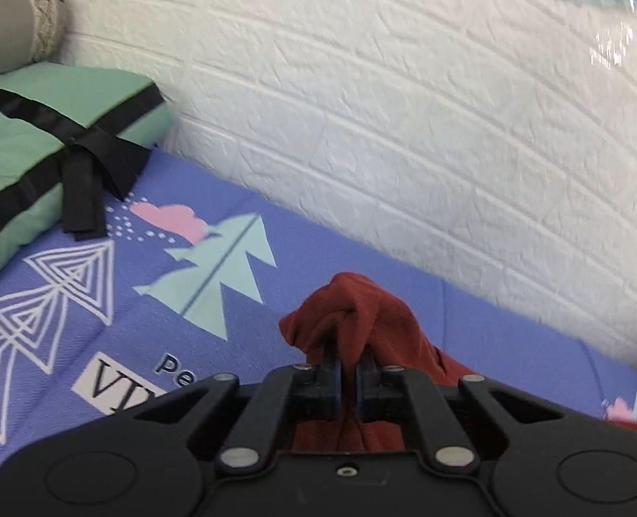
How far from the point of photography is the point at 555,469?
0.05 meters

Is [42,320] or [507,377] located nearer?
[42,320]

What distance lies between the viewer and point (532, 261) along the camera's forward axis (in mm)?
431

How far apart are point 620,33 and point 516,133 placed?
0.638 feet

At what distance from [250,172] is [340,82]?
0.17 meters

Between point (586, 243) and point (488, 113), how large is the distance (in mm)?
225

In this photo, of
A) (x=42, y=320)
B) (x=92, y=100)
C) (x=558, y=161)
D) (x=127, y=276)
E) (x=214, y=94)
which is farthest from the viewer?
(x=214, y=94)

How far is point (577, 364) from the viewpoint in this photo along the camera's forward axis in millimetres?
382

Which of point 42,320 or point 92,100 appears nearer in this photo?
point 42,320

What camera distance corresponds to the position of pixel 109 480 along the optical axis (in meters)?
0.05

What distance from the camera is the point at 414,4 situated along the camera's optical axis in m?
0.31

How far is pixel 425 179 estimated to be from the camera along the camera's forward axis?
416mm

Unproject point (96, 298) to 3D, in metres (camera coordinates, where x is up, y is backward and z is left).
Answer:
(-0.030, -0.243, 0.171)

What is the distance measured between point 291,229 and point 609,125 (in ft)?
1.31

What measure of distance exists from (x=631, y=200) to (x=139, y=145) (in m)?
0.60

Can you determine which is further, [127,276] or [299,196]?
[299,196]

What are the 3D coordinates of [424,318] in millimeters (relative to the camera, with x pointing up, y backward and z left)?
(-60, -356, -106)

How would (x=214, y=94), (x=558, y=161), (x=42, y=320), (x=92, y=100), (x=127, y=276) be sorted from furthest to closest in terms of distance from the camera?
1. (x=214, y=94)
2. (x=558, y=161)
3. (x=92, y=100)
4. (x=127, y=276)
5. (x=42, y=320)

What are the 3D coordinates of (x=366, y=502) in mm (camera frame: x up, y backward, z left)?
(-39, -48, -7)

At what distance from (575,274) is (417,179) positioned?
0.27m

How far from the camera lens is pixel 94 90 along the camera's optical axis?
1.058 ft

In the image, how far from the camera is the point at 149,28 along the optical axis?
1.272ft

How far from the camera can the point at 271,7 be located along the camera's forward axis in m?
0.35
